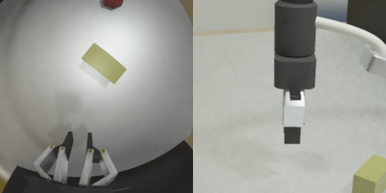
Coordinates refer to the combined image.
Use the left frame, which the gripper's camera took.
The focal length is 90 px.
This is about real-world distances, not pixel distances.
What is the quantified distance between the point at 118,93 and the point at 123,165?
0.305m

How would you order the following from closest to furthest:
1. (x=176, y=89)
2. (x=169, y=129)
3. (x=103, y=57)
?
(x=103, y=57) < (x=176, y=89) < (x=169, y=129)

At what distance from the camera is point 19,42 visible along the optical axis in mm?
125

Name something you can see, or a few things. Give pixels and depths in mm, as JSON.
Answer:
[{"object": "nut", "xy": [112, 3], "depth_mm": 97}, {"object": "block", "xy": [104, 63], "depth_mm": 122}]

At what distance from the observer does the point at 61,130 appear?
0.650ft

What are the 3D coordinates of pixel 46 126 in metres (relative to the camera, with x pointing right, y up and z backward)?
(-0.131, -0.081, -0.195)

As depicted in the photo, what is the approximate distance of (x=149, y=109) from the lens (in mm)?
186

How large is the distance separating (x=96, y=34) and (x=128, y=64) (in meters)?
0.084

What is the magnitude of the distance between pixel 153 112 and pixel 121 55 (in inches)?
6.14

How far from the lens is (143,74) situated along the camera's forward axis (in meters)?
0.161

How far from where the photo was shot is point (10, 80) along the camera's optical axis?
15.2 centimetres

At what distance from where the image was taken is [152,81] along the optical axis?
0.543 ft

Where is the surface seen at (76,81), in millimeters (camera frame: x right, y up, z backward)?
(-37, 29, -162)

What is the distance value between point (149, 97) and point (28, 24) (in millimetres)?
338

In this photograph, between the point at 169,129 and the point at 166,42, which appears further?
the point at 169,129

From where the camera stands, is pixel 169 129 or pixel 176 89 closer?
pixel 176 89

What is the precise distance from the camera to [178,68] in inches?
6.09

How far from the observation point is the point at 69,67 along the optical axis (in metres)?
0.154
